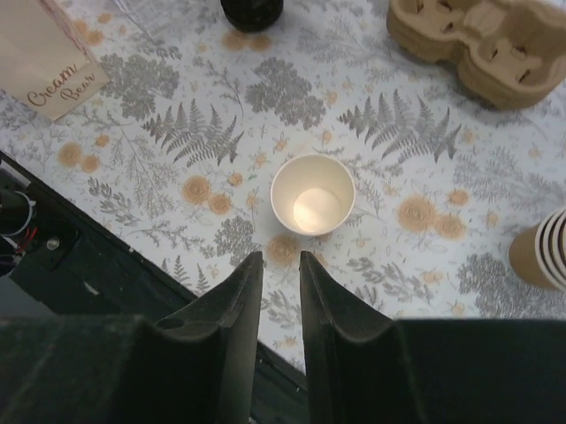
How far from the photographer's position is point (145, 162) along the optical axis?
499 mm

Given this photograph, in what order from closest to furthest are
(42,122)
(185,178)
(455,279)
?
(455,279), (185,178), (42,122)

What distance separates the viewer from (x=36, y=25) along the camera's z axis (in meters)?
0.415

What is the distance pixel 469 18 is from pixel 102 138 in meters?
0.513

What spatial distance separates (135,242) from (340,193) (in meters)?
0.285

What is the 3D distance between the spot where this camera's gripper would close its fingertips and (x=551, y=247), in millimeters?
278

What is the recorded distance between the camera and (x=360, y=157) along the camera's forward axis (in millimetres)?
454

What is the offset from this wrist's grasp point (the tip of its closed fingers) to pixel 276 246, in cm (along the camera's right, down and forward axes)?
(-0.8, 1.9, 29.6)

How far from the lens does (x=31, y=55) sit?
1.432ft

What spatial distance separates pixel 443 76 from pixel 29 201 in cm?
60.0

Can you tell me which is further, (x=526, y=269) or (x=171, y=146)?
(x=171, y=146)

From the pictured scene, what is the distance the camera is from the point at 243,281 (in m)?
0.108

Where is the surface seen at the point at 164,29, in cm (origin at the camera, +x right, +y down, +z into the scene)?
(-18.9, -29.5, 54.5)

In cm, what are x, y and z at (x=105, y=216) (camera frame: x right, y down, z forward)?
(-25.2, 0.1, 49.0)

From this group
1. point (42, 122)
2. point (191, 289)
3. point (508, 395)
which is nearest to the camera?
point (508, 395)

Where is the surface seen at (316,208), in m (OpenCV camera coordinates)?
(0.042, -0.010, 0.446)

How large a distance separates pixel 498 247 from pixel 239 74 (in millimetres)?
414

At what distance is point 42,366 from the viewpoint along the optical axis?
3.1 cm

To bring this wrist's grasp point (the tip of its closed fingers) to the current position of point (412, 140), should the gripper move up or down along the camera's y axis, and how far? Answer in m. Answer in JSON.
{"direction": "up", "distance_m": 0.118}

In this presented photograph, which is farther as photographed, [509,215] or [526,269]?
[509,215]

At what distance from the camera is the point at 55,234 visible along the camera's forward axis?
48.8cm

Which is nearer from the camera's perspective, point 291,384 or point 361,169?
point 291,384

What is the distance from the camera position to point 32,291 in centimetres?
48.3

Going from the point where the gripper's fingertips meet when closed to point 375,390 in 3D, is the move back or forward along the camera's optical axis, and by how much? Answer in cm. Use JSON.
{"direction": "back", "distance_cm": 10.2}

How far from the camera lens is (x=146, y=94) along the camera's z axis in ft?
1.718

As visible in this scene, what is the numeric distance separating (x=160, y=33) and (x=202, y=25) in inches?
2.76

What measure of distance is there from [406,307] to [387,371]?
0.399 m
